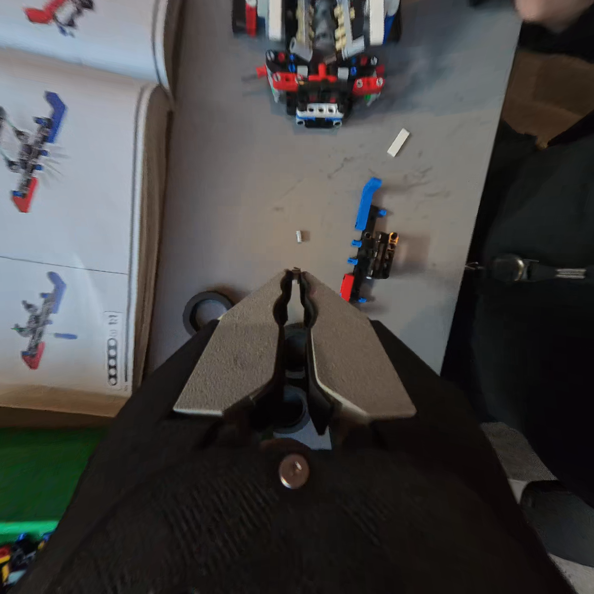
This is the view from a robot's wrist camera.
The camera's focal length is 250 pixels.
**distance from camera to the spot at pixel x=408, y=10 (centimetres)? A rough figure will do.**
22

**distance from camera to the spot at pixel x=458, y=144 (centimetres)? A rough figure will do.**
23

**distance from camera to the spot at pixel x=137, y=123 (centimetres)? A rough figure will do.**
17

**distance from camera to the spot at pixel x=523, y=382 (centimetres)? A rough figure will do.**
24

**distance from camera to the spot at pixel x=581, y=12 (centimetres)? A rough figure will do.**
21

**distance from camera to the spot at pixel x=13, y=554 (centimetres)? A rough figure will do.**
20

